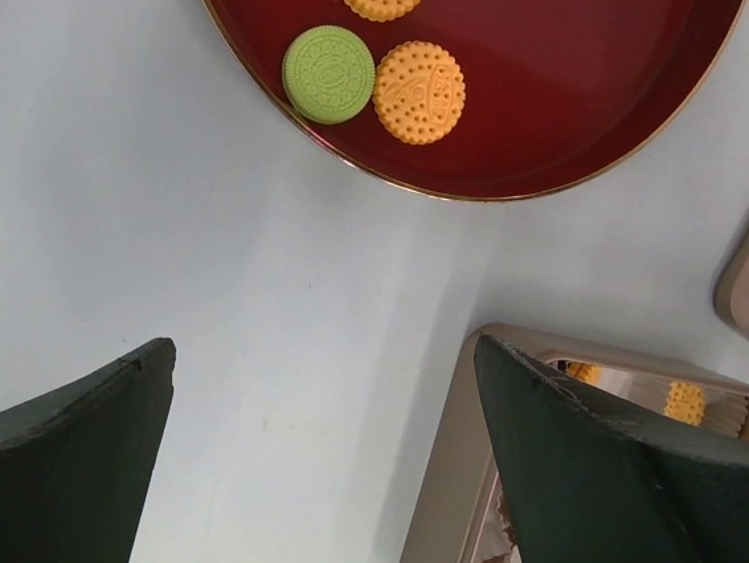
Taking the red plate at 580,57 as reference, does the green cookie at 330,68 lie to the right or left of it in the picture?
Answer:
left
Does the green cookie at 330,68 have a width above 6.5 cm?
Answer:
no
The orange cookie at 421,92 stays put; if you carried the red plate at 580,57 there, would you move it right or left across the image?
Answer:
left
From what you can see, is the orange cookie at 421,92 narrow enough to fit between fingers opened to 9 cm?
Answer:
yes
